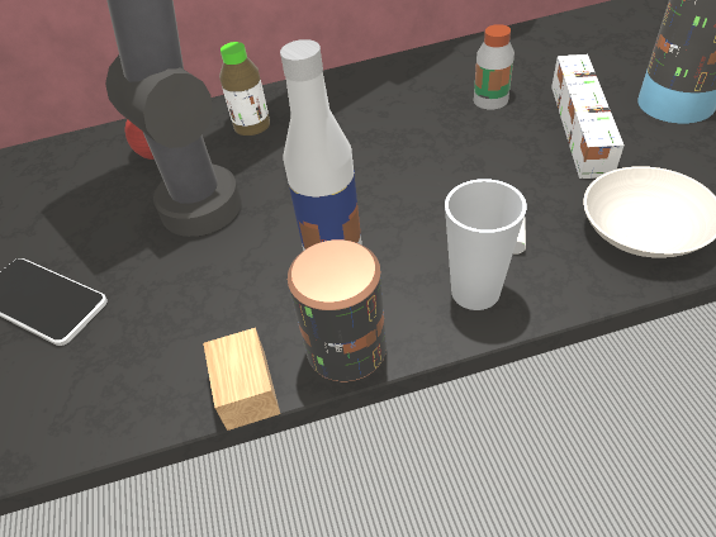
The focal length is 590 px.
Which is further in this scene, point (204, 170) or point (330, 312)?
point (204, 170)

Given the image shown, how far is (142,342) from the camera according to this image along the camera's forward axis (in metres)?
0.567

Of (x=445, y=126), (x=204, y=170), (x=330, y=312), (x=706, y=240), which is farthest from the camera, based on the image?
(x=445, y=126)

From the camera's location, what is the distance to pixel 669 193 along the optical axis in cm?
62.4

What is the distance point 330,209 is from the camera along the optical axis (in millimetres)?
526

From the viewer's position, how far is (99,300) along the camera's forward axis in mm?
598

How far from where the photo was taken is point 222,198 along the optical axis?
2.137ft

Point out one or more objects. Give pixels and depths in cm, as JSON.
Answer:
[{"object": "bottle", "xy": [317, 153], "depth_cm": 48.9}, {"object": "can", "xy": [340, 308], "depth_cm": 43.8}, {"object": "block", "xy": [240, 379], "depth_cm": 48.1}, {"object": "bowl", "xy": [653, 212], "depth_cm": 62.4}]

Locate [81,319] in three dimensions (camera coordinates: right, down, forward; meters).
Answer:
(-0.279, 0.052, 0.583)

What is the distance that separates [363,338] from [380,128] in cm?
38.3

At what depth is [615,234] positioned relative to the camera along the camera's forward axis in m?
0.606

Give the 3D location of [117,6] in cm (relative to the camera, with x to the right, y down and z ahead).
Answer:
(-20.5, -22.1, 51.1)

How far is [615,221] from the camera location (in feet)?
2.033

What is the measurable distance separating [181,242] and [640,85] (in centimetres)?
61.3

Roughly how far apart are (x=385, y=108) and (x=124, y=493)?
117.1cm

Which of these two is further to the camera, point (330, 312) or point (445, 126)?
point (445, 126)

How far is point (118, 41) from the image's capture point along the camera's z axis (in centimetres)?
53.5

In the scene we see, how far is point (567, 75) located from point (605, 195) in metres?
0.191
